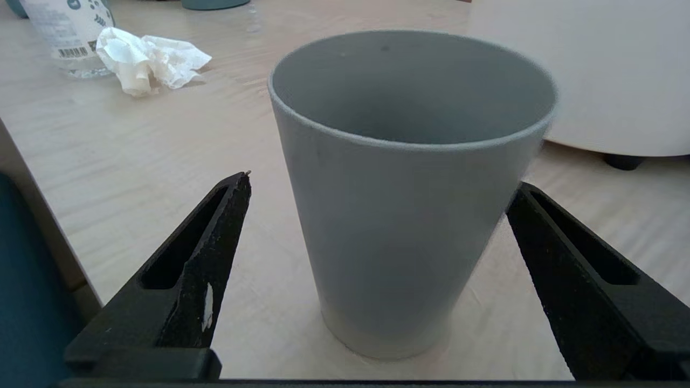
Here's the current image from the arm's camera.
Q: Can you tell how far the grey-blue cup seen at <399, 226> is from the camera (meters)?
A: about 0.084 meters
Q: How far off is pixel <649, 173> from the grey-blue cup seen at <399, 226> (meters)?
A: about 0.259 meters
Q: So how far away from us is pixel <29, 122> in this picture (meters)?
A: about 0.307 meters
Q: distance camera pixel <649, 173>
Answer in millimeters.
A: about 247 millimeters
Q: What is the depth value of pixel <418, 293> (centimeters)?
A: about 10.7 centimeters
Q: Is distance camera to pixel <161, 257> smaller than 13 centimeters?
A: yes
